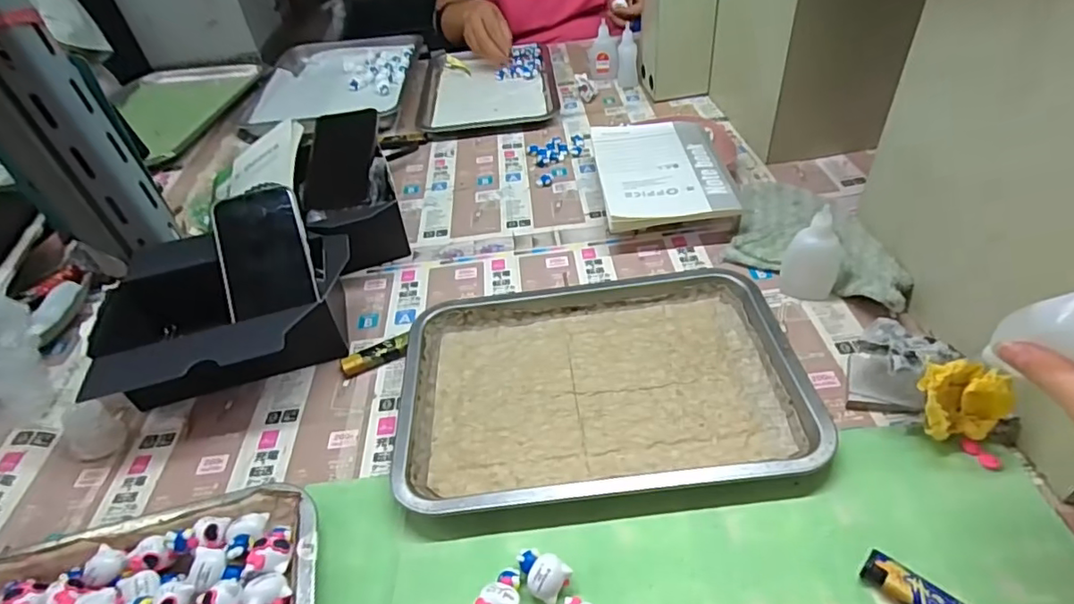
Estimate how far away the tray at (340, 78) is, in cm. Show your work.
Edge pixels: (240, 125), (419, 38)
Physical size ~ 33.8 cm
Apparent size = sqrt((419 - 240)**2 + (125 - 38)**2) = 199 px
Focal length ~ 570 px
Depth = focal length * physical size / apparent size = 570 * 33.8 / 199 = 96.8 cm
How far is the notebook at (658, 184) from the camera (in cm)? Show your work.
Edge pixels: (598, 178), (731, 178)
Physical size ~ 15.0 cm
Apparent size = 731 - 598 = 133 px
Depth = focal length * physical size / apparent size = 570 * 15.0 / 133 = 64.3 cm
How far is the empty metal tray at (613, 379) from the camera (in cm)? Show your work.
Edge pixels: (388, 474), (835, 424)
Physical size ~ 36.5 cm
Apparent size = sqrt((835 - 388)**2 + (474 - 424)**2) = 450 px
Depth = focal length * physical size / apparent size = 570 * 36.5 / 450 = 46.2 cm
